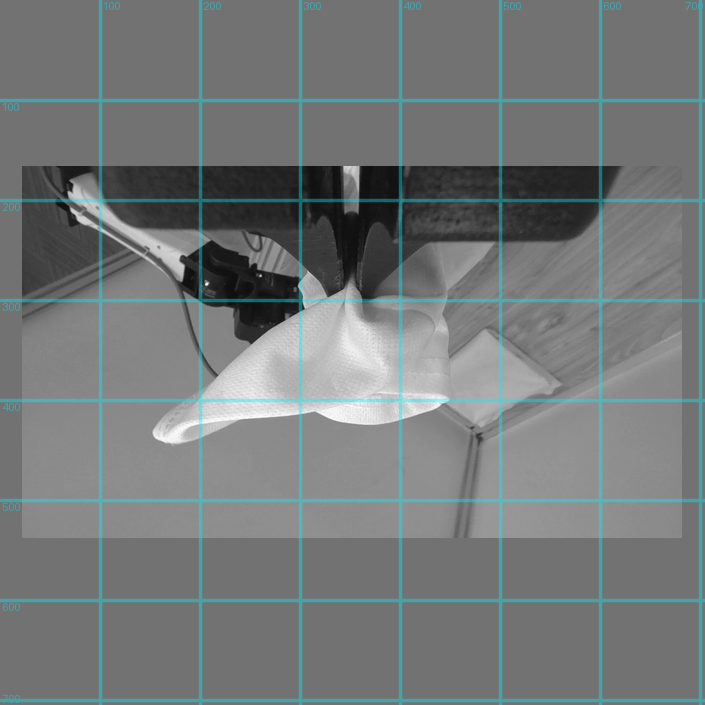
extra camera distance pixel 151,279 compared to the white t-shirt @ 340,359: 66.3 cm
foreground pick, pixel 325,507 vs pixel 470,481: pixel 325,507
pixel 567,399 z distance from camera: 75.3 cm
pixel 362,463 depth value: 77.5 cm
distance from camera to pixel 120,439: 57.3 cm
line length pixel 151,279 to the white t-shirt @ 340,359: 82.6 cm
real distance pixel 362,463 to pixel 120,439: 48.4 cm
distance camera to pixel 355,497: 71.9 cm
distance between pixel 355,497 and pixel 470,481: 34.2 cm
